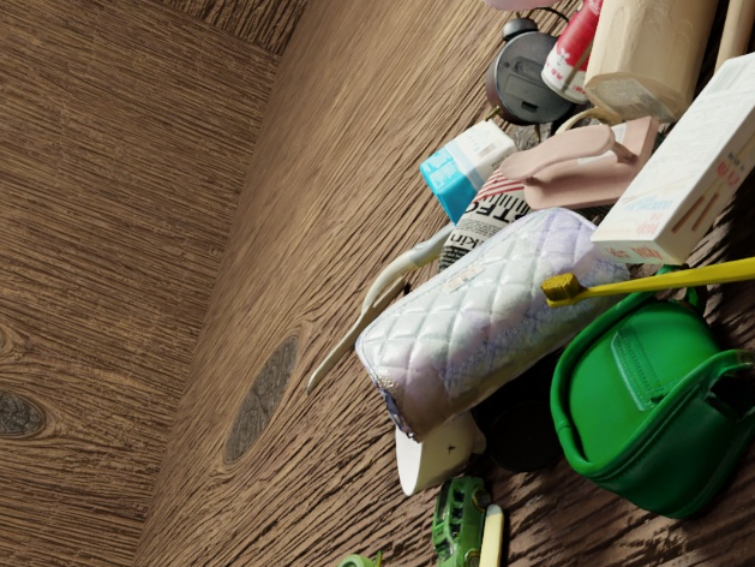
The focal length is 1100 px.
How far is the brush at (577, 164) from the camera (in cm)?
82.7
